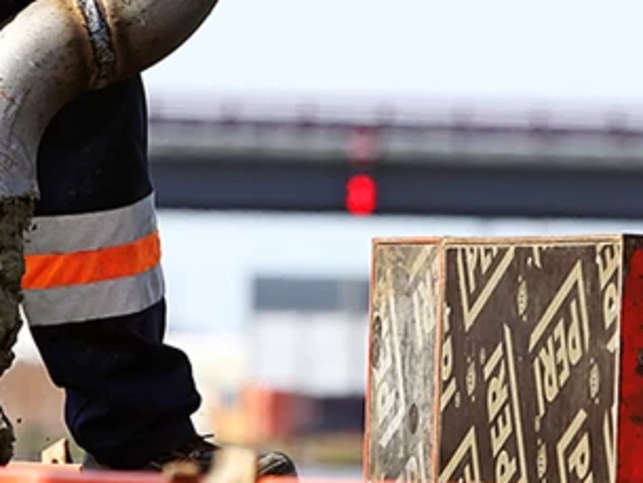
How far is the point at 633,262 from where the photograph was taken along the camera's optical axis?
34.5 ft

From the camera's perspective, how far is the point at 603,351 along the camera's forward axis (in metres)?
10.6

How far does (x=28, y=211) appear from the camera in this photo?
1066 centimetres

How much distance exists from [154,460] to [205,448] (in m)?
0.10

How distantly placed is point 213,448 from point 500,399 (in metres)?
0.58

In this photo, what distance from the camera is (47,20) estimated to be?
35.4ft

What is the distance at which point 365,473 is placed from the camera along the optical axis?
12.0 m

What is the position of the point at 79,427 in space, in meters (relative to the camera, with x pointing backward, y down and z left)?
(-11.37, 0.36, 0.47)

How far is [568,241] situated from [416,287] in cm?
101

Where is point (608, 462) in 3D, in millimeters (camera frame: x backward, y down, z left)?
(-10478, 394, -510)

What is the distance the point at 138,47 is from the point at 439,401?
0.91 metres

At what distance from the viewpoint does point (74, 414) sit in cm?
1143

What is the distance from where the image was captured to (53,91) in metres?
10.7

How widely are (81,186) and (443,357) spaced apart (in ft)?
2.58

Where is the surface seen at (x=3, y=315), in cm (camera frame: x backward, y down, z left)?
(-1063, 13, 57)

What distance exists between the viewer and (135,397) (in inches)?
443

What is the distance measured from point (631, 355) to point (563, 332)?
11.7 inches

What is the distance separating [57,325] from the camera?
11.4 m
